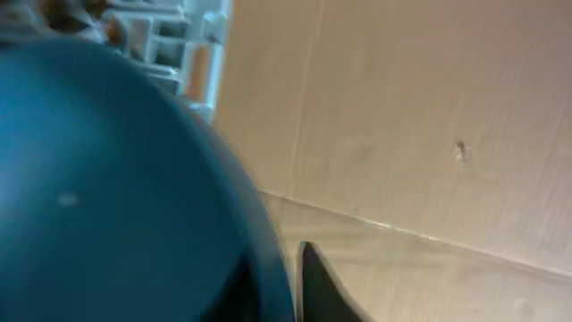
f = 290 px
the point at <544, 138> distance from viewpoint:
30.1 cm
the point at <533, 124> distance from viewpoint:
30.3 cm
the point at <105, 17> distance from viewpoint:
26.0 cm
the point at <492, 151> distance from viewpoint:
31.8 cm
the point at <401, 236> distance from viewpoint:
36.3 cm
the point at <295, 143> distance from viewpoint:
40.1 cm
